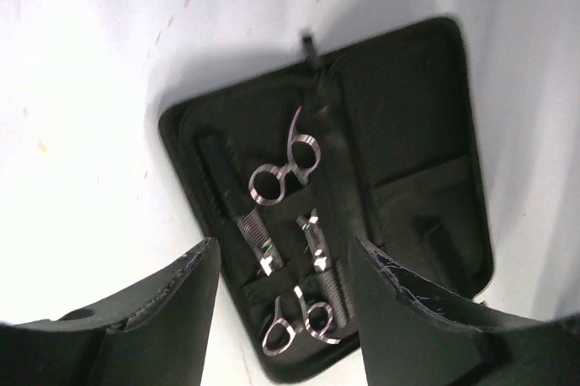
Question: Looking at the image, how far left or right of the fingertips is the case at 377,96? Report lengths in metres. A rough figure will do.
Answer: right 0.07 m

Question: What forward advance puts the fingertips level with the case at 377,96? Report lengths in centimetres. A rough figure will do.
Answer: 14 cm

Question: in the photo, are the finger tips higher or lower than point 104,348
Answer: higher

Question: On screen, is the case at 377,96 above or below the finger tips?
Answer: above

